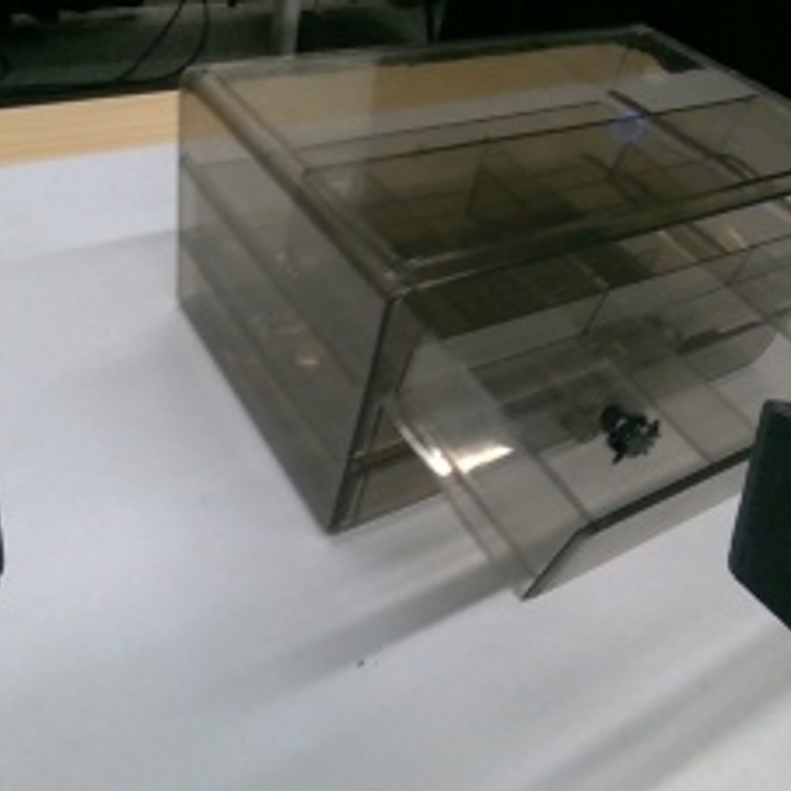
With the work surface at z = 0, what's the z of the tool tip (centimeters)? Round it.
13 cm.
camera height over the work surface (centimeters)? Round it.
22 cm.
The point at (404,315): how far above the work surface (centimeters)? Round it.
10 cm.
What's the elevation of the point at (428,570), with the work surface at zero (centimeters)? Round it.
0 cm.
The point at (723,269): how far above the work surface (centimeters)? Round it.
8 cm.
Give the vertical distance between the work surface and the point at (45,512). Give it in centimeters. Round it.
0 cm.
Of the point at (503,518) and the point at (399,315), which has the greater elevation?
The point at (399,315).
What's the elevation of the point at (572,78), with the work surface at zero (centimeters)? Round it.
9 cm.
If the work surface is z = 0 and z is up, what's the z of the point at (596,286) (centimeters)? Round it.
9 cm.
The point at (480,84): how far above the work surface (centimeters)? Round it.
9 cm.
